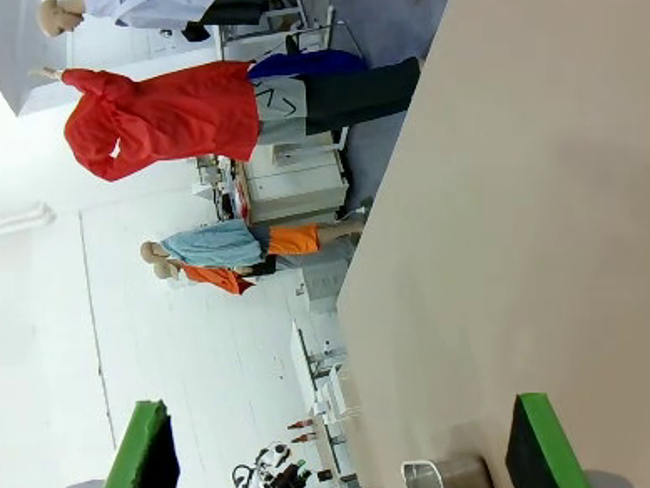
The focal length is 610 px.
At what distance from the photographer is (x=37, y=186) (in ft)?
14.467

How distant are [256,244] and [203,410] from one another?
4.737 feet

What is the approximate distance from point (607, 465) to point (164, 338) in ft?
15.389

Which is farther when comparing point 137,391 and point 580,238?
point 137,391

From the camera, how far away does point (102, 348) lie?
4.636 metres

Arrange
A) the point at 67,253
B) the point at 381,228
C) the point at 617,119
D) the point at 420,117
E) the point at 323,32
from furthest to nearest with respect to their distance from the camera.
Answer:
the point at 67,253 > the point at 323,32 > the point at 381,228 > the point at 420,117 > the point at 617,119

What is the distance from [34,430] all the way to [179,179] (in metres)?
2.474

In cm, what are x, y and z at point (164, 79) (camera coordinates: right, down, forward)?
(-65.9, -67.2, 237.2)

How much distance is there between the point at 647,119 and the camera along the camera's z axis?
0.907ft

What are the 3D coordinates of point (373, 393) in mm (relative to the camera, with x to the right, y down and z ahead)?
(90, 281, 1115)

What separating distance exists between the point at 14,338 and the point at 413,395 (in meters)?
4.536

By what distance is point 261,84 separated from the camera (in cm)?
236.5

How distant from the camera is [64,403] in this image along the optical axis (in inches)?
173.30

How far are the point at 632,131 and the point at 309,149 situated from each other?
4199mm

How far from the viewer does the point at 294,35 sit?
13.027 ft

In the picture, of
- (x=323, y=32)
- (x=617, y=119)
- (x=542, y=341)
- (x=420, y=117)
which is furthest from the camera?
(x=323, y=32)

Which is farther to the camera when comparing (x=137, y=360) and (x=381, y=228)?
(x=137, y=360)

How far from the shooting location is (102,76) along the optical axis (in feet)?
7.227

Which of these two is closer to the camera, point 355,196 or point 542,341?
point 542,341

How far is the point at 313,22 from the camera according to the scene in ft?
13.902

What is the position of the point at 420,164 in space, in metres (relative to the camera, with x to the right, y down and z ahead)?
(0.099, -0.083, 0.628)

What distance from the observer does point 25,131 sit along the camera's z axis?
382.3 cm

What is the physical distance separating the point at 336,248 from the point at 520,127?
4465 millimetres
